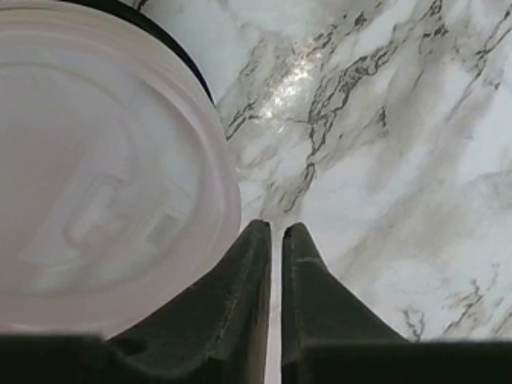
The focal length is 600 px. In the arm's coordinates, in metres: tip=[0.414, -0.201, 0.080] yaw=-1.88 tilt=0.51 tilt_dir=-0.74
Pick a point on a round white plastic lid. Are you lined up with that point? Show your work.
Round white plastic lid: at (31, 172)
Where the gripper would land: (243, 145)
Error right in the image ≈ -0.064 m
Error up in the image ≈ 0.006 m (measured in the arm's xy plane; from this camera angle, the point appears below the landing spot)
Image right, in the arm's axes = (cos(yaw), sin(yaw)) = (cos(-1.88), sin(-1.88)) = (-0.304, -0.953)
Image up, in the arm's axes = (-sin(yaw), cos(yaw)) = (0.953, -0.304)
Move = error right * image right + error up * image up = -0.064 * (-0.304, -0.953) + 0.006 * (0.953, -0.304) = (0.025, 0.059) m
New position = tip + move = (0.414, -0.201) + (0.025, 0.059) = (0.439, -0.142) m
Distance to move = sqrt(0.025^2 + 0.059^2) = 0.064 m
Lined up (within 0.02 m)? 0.064 >= 0.02, so no
